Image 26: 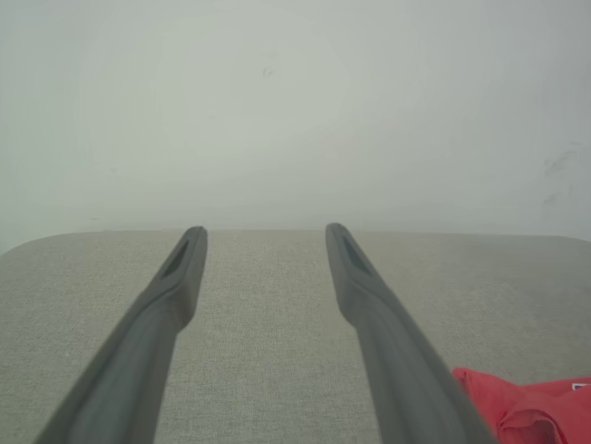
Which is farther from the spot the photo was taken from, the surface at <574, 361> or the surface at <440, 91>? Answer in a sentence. That would be the surface at <440, 91>.
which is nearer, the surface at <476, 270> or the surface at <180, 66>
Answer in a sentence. The surface at <476, 270> is in front.
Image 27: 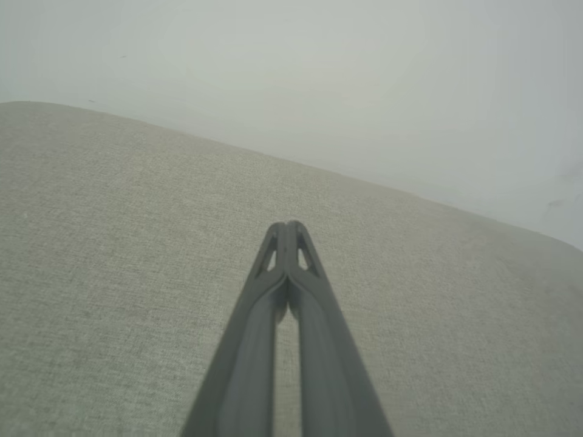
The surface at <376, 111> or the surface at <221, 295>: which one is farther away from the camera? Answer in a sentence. The surface at <376, 111> is further away.
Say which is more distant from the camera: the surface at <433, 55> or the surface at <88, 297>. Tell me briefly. The surface at <433, 55>, by depth.
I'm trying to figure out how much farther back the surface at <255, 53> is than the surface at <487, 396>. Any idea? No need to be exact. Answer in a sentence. The gap is 32 centimetres.
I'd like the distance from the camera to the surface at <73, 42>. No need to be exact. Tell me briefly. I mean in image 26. Around 50 centimetres.
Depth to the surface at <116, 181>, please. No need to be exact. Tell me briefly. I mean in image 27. Depth: 29 centimetres.
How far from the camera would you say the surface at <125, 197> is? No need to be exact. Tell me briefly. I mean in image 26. 64 centimetres or so.
